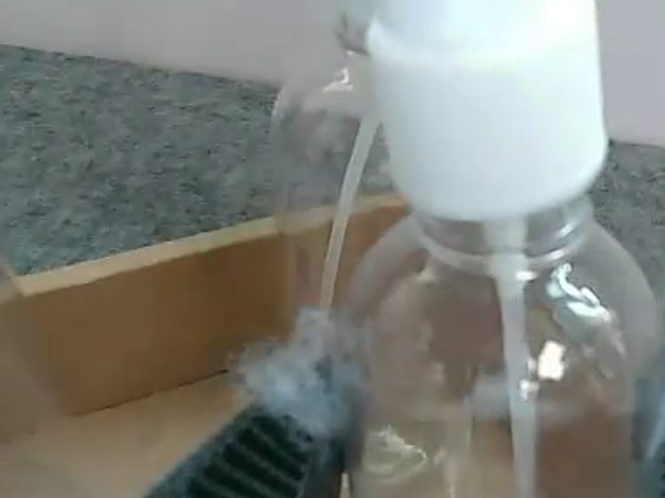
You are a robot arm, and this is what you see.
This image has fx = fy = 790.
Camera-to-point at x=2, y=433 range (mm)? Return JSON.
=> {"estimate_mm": 179}
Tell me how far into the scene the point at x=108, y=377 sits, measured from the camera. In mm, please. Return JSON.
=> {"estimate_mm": 184}
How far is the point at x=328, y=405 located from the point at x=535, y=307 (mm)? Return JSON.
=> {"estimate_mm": 32}
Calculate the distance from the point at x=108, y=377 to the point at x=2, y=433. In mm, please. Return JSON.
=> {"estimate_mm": 24}
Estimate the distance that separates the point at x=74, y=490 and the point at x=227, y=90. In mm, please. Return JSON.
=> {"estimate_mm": 171}
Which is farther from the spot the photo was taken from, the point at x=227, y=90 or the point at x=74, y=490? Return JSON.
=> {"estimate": "point at x=227, y=90"}
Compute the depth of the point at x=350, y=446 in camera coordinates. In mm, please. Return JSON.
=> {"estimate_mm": 112}
